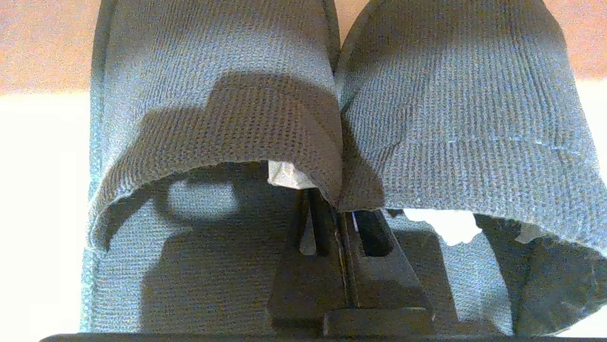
Can you tell me whether pixel (602, 93) or pixel (69, 207) is closer to the camera? Answer in JSON.
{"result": "pixel (69, 207)"}

What is the Euclidean distance between pixel (61, 26) and pixel (51, 200)? (in centimetres) Answer in JSON.
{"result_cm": 9.6}

what is distance between pixel (69, 207) and pixel (583, 71)
(in centimetres) Answer in JSON.
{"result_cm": 31.4}

